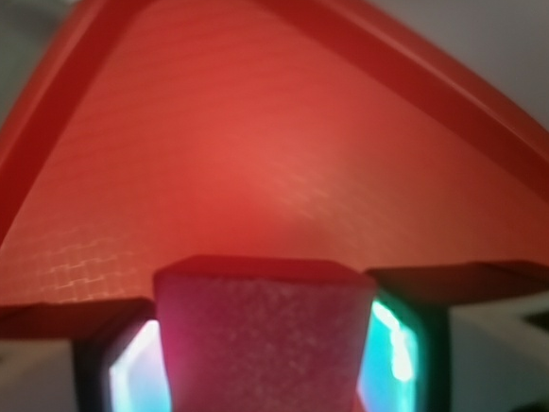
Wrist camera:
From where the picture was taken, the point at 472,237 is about 13.7 centimeters away.
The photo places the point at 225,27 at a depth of 13.4 centimeters.
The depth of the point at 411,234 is 13.7 centimeters.
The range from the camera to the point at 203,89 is 13.4 centimeters.
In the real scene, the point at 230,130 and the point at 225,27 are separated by 4.6 centimeters, point to point.
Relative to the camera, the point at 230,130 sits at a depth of 13.5 centimeters.
